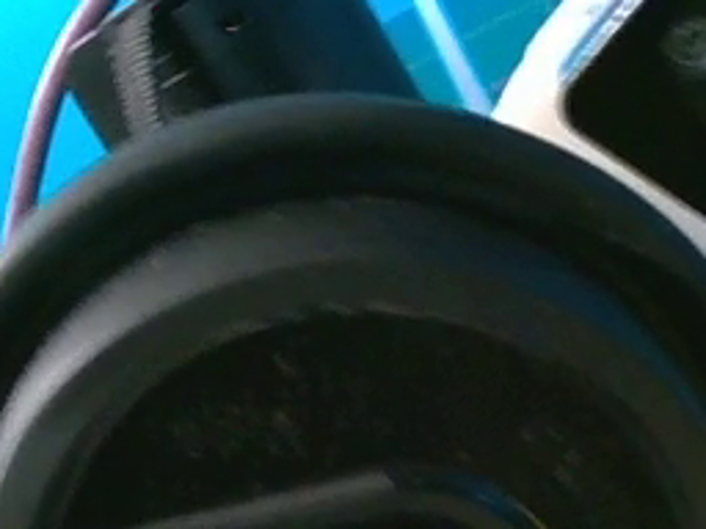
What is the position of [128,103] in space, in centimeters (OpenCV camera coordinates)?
(-5.0, -3.5, 24.8)

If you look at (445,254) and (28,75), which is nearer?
(445,254)

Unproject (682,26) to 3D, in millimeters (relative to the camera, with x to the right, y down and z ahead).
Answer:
(47, -34, 158)

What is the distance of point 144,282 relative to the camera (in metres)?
0.084

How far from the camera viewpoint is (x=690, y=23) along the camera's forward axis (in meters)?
0.158

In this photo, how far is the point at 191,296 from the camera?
0.080 metres

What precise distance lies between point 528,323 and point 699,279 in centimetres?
1.9

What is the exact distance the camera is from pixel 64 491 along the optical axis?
8.4 centimetres

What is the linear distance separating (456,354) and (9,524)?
3.8cm

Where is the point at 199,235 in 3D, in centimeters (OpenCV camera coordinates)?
(-1.2, -0.2, 8.7)

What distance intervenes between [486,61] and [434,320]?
0.615 metres

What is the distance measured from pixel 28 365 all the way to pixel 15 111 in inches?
26.15

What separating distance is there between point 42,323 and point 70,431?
0.012 meters

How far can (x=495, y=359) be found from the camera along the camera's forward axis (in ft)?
0.277

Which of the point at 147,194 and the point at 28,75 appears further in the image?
the point at 28,75

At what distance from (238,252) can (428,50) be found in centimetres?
61.0

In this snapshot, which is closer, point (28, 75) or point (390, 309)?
point (390, 309)

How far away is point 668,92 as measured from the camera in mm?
164

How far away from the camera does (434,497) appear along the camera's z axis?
8.5cm

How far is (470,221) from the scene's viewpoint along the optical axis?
0.089 m

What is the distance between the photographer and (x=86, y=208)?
88mm
